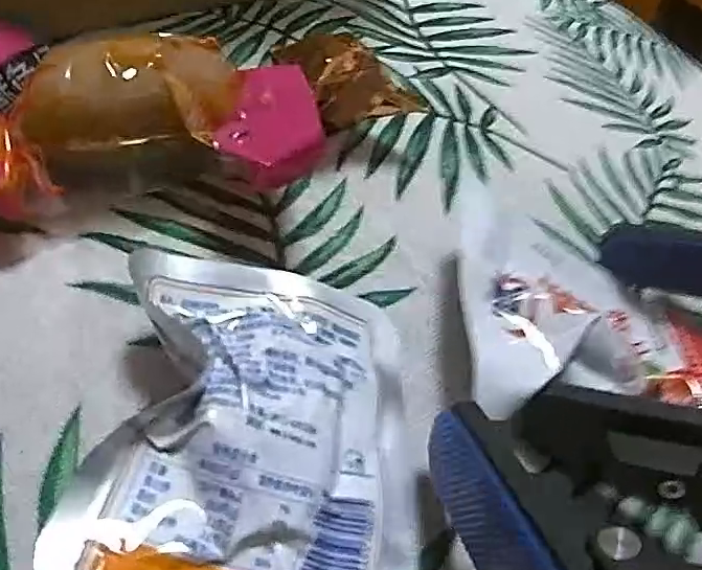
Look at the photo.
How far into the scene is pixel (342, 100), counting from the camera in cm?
The depth is 17.8 centimetres.
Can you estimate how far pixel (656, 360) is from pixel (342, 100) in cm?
The distance is about 11.2 centimetres.
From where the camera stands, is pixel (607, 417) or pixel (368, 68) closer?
Pixel (607, 417) is nearer the lens.
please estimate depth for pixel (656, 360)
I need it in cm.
Around 15.6 centimetres.
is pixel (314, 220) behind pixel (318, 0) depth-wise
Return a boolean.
false
